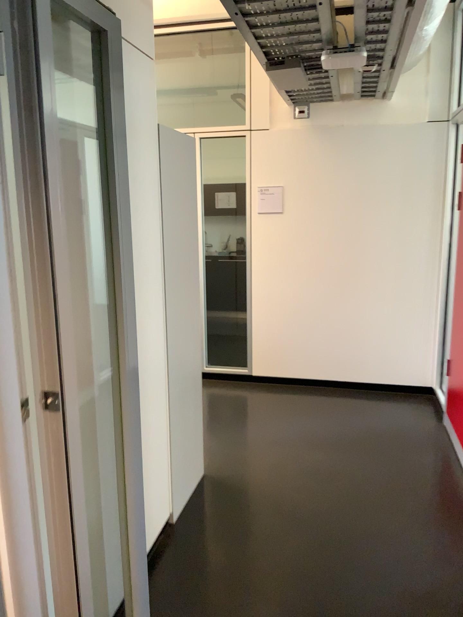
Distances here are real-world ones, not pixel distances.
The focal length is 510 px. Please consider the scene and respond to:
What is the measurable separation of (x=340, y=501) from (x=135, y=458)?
1398 millimetres

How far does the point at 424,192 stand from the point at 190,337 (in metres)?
2.40

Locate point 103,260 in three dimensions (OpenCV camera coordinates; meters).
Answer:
(-0.43, -0.14, 1.75)

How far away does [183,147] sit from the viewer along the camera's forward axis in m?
2.48

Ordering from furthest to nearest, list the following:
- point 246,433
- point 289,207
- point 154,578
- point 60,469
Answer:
point 289,207 → point 246,433 → point 154,578 → point 60,469

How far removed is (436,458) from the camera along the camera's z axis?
318 cm

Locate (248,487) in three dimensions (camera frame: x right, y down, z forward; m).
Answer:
(0.10, 1.03, 2.84)

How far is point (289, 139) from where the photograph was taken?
4148 mm

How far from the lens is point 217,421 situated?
3.74m

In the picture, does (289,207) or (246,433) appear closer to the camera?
(246,433)

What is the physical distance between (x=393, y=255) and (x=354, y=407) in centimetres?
125

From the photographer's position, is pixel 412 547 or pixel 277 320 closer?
pixel 412 547

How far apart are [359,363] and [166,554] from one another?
2.55 m

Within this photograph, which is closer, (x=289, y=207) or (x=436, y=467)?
(x=436, y=467)

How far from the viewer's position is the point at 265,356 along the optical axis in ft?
14.9

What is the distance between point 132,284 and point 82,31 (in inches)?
31.3

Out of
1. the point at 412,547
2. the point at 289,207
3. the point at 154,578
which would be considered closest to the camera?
the point at 154,578

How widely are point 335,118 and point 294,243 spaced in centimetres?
104

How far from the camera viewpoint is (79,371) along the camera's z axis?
5.43ft

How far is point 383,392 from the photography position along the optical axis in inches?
171

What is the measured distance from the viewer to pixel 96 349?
1757mm

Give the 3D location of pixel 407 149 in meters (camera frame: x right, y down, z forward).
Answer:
(1.37, -1.18, 3.96)

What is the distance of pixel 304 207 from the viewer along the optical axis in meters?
4.22
